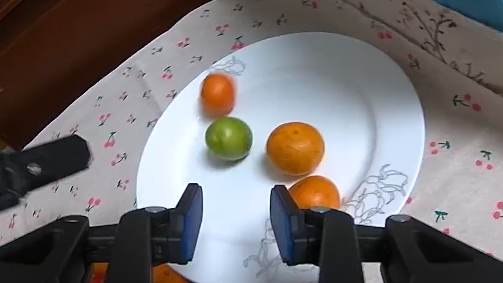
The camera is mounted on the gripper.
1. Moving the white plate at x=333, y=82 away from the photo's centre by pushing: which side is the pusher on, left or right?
left
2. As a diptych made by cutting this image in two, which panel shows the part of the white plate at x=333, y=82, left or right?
right
